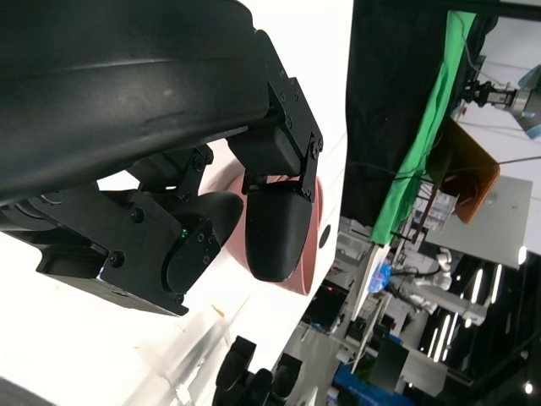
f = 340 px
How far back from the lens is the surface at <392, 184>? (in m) 1.03 metres
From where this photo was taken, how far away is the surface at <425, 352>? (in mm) 4097 millimetres
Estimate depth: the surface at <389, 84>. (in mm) 831 millimetres
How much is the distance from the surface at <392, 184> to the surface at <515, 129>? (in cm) 138 centimetres
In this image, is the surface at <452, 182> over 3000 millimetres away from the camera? no
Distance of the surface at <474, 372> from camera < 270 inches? yes
